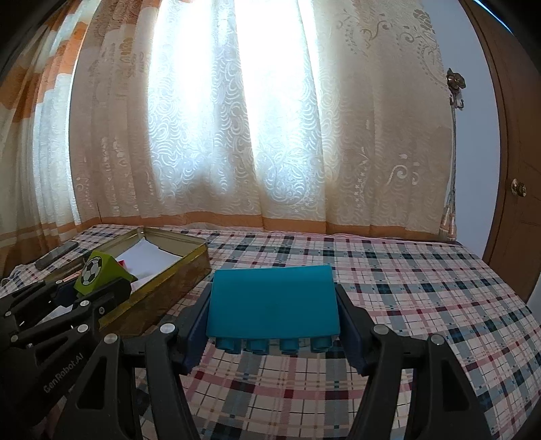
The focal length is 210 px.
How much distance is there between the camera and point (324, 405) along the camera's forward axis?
0.12 m

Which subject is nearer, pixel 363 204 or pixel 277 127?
pixel 277 127

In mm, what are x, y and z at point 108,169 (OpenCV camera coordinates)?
(-510, -199, 471)

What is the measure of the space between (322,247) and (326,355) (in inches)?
9.75

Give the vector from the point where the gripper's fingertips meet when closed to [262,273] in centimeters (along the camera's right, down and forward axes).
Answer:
(-0.7, -1.6, -2.4)

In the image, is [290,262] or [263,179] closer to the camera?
[290,262]

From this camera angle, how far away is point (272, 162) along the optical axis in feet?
1.36

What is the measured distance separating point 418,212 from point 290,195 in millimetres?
309

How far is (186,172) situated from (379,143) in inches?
17.87

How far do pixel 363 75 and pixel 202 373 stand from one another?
0.54 metres

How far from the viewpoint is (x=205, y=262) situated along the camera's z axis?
30.5 cm

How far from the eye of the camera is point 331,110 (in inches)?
14.09

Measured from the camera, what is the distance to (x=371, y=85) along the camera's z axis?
0.31m

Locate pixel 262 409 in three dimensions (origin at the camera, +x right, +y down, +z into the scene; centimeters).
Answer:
(-0.8, 14.3, 12.3)

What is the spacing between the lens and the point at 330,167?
0.41 meters

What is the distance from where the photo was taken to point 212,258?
36.9 cm

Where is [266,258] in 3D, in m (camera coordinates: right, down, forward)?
(-0.012, 0.045, 0.366)

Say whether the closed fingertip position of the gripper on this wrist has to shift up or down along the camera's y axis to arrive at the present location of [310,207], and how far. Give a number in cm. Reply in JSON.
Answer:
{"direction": "up", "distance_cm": 9.2}

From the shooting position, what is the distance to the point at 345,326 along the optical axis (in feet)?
0.28

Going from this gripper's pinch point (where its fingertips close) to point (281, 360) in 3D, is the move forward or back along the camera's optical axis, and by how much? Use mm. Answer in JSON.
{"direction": "forward", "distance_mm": 45}

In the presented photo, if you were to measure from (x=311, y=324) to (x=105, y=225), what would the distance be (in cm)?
75.0

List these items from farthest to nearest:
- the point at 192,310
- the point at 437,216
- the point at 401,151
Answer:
the point at 437,216, the point at 401,151, the point at 192,310

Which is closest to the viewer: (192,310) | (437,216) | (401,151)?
(192,310)

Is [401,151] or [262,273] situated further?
[401,151]

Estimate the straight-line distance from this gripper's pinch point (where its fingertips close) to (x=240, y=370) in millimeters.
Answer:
102

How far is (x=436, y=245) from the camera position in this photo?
1.255 ft

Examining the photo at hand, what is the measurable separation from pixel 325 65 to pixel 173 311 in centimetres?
51.3
